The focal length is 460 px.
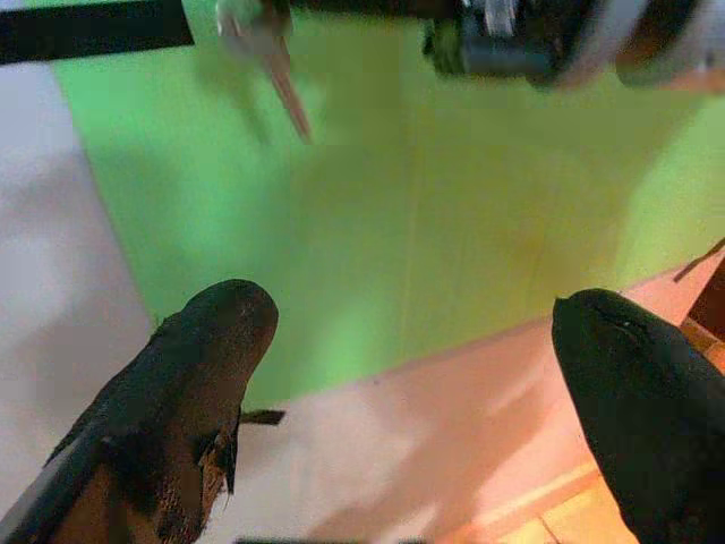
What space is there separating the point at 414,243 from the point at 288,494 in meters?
0.287

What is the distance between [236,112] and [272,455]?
28.8cm

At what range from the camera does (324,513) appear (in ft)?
1.631

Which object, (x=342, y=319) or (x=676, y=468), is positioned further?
(x=342, y=319)

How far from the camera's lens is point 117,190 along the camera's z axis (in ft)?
0.689

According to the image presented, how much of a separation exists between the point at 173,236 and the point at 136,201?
0.084 feet

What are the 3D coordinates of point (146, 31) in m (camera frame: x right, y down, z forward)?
(-0.085, -0.092, 0.176)

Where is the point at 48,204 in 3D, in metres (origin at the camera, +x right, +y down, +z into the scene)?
(-0.140, -0.029, 0.202)

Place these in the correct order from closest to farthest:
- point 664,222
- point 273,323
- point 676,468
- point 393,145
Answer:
point 676,468 → point 273,323 → point 393,145 → point 664,222

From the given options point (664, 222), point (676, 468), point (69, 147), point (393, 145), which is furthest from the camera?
point (664, 222)

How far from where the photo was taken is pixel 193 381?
2.63 inches

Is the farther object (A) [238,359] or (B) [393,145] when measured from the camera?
(B) [393,145]

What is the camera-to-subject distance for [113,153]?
0.200m

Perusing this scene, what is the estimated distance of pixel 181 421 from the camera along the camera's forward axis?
0.208 ft

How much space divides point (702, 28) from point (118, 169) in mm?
214

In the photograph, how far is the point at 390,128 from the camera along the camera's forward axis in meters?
0.246

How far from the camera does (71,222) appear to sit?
0.690 feet

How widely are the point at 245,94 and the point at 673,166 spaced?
1.160ft

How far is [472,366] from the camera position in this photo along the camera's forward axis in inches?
17.30

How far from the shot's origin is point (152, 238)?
0.230 m

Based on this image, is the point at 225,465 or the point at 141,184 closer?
the point at 225,465

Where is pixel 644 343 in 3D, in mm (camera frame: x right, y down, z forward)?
(44, 12, 74)
